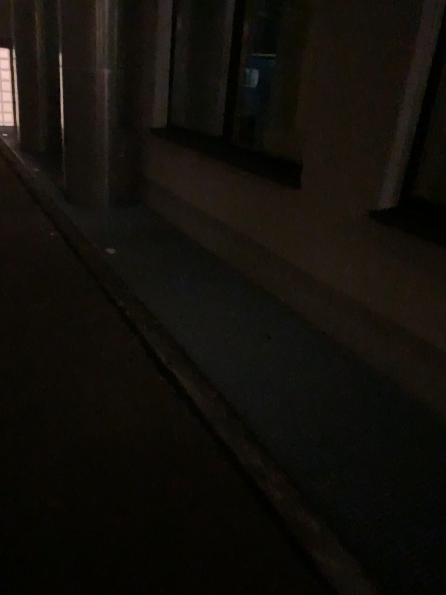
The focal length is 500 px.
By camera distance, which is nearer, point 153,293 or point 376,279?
point 376,279

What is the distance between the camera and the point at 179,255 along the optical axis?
4129 mm

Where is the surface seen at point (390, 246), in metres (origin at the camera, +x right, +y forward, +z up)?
(0.88, 2.60, 0.23)

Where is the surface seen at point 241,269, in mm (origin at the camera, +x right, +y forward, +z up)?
(154, 3928, 169)

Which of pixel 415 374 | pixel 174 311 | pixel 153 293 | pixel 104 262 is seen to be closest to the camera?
pixel 415 374

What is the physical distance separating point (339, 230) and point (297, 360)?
81 centimetres

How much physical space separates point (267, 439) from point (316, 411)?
334mm

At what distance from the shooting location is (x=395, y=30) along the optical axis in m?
2.42

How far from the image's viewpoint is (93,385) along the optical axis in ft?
7.88

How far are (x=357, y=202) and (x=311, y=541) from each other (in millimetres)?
1798

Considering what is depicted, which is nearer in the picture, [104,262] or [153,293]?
[153,293]

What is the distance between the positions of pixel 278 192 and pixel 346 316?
1.01 m

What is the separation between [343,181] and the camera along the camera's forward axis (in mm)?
2855

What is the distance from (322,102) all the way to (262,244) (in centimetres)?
108

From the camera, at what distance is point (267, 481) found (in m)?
1.90

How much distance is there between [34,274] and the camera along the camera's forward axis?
3.59 m

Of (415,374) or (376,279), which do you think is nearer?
(415,374)

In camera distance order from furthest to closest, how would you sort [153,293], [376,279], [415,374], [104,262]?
[104,262], [153,293], [376,279], [415,374]

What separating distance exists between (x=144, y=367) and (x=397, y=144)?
5.62ft

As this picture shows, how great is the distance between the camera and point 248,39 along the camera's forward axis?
3.99m

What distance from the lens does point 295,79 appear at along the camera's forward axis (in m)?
3.97

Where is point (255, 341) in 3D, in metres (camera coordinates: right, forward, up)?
(0.20, 2.90, -0.30)

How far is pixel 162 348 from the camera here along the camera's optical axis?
2.76m
